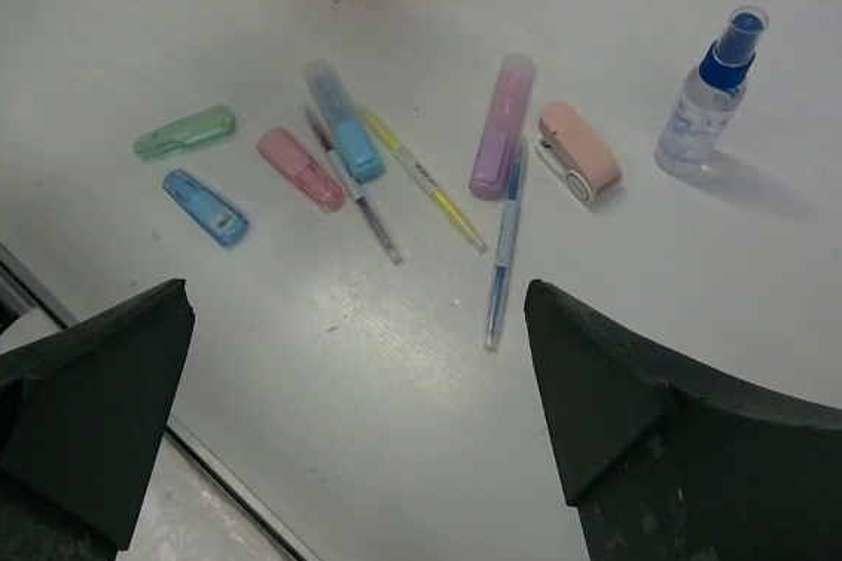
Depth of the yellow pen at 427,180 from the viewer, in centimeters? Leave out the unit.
42
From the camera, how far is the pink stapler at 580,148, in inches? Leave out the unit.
15
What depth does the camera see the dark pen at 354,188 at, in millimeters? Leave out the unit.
427
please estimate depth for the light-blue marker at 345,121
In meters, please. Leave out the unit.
0.45
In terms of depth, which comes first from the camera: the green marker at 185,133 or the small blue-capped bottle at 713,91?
small blue-capped bottle
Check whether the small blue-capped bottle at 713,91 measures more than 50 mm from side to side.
no
